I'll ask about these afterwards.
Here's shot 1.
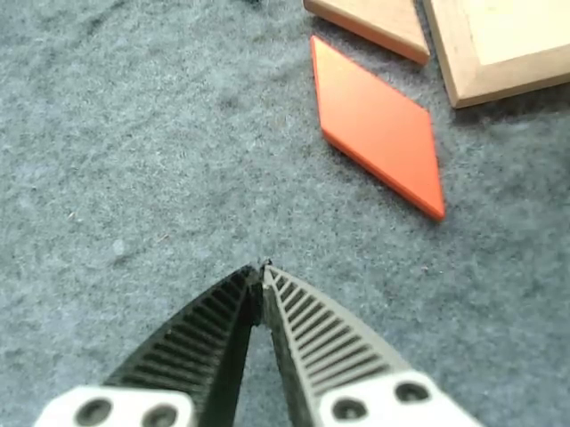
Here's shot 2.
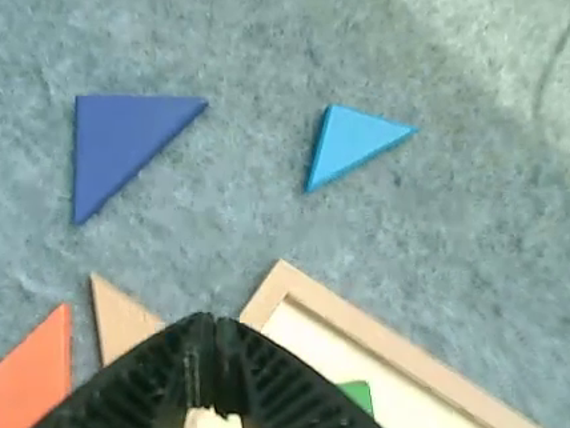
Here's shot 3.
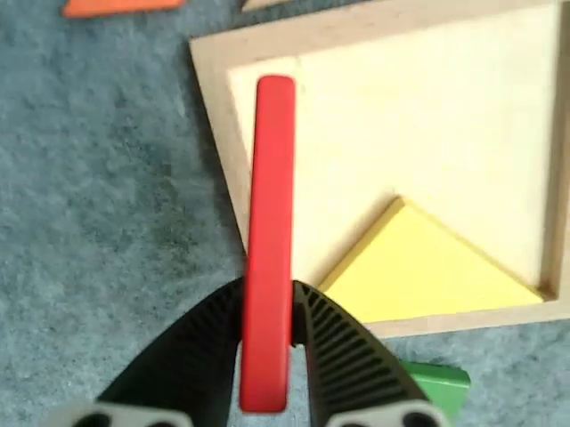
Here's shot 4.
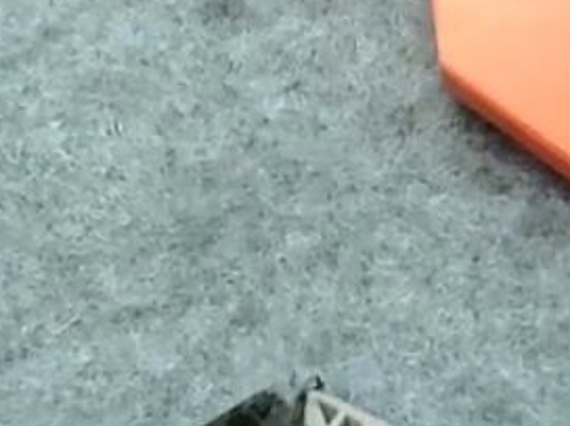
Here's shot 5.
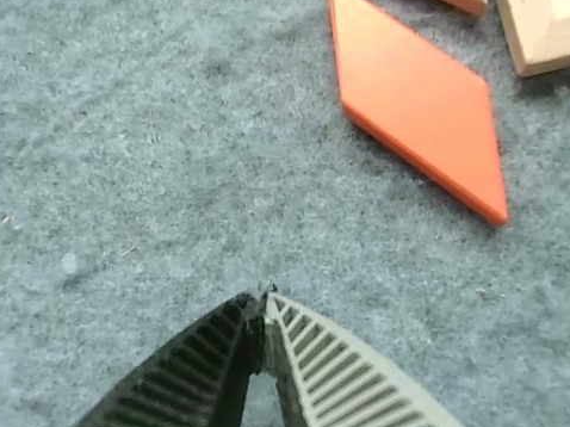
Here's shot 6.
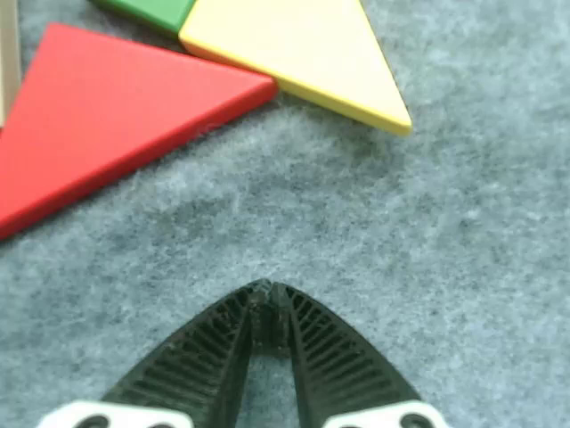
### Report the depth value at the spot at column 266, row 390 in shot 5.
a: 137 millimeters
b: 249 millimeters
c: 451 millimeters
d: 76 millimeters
a: 137 millimeters

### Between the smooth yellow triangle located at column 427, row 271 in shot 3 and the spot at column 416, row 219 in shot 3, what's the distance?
22 millimeters

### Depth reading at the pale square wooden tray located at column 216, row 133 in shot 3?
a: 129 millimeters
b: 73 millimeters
a: 129 millimeters

